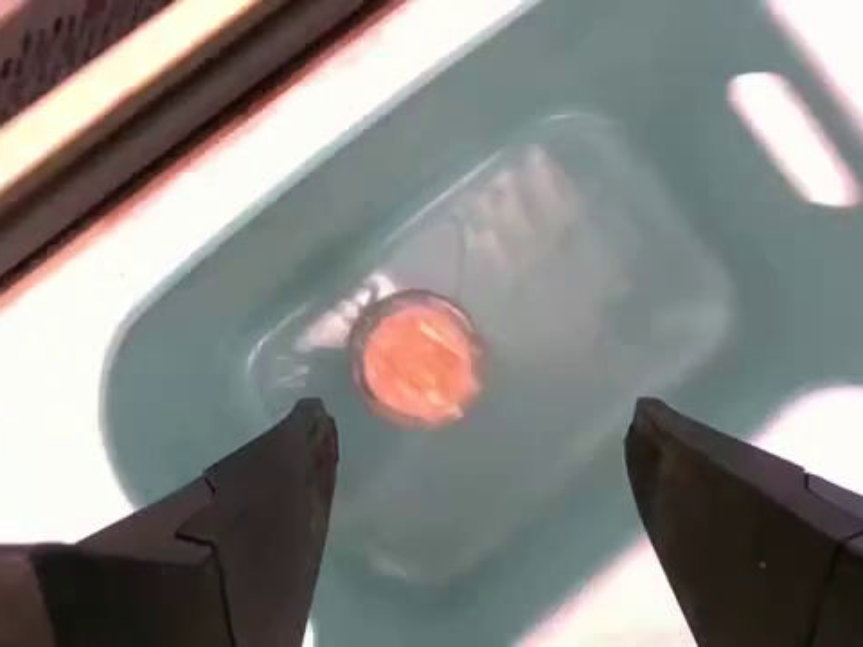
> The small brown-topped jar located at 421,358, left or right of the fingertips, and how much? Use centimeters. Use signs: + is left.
+1.1
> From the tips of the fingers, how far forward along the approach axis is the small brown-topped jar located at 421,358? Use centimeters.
4.1
